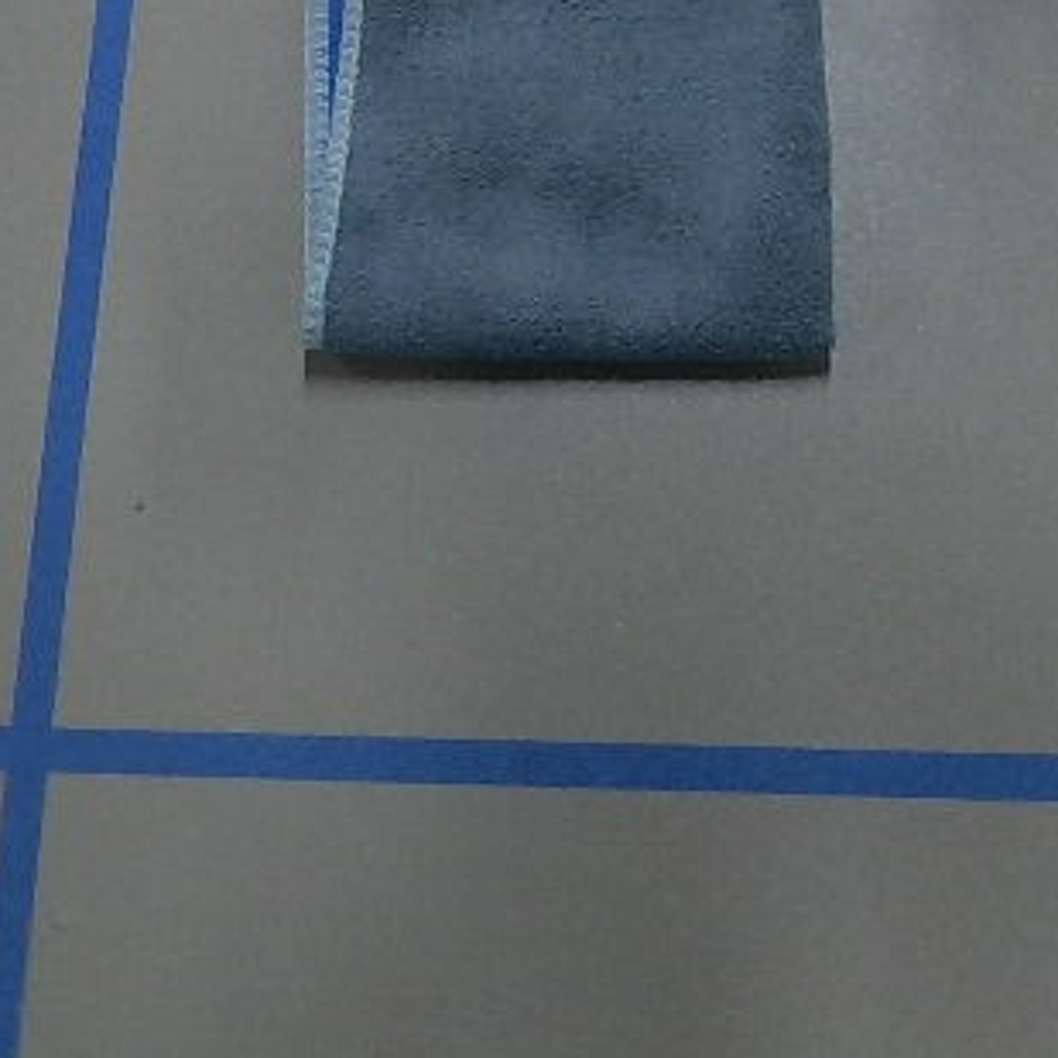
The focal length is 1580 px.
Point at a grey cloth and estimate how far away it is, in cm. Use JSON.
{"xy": [566, 111], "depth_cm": 38.4}
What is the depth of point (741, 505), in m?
0.365
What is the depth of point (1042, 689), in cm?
34.8
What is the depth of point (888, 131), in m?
0.386
